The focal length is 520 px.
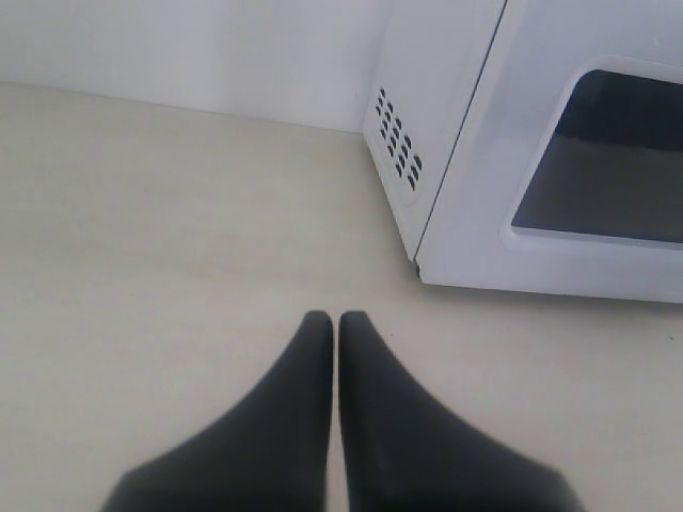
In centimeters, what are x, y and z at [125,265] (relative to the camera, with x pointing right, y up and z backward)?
(-16.2, -2.5, -40.1)

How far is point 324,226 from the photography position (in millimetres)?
496

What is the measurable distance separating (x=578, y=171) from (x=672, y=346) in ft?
0.618

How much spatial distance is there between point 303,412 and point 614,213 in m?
0.398

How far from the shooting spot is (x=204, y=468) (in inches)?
2.24

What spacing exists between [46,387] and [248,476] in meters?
0.301

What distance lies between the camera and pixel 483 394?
0.361 meters

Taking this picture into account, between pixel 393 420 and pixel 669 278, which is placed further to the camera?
pixel 669 278

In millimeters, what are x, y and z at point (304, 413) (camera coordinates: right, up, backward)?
(-5, -25, -74)

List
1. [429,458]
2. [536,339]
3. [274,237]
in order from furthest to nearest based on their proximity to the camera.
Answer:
[274,237]
[536,339]
[429,458]

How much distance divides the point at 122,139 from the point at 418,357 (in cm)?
39.0

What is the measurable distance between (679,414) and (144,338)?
1.236ft

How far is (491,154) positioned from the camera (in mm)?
360

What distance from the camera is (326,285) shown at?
42.6 centimetres

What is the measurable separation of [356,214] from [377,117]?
0.143 meters

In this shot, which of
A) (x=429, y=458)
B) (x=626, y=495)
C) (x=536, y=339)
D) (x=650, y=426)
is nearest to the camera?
(x=429, y=458)

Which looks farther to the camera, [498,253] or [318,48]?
[318,48]

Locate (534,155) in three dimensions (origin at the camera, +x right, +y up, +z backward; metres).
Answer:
(0.134, 0.053, -0.363)

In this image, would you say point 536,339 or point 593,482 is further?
point 536,339

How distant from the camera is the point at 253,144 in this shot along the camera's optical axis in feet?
2.004

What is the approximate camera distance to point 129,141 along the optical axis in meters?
0.560

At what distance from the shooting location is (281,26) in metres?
0.597

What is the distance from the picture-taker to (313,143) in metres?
0.645
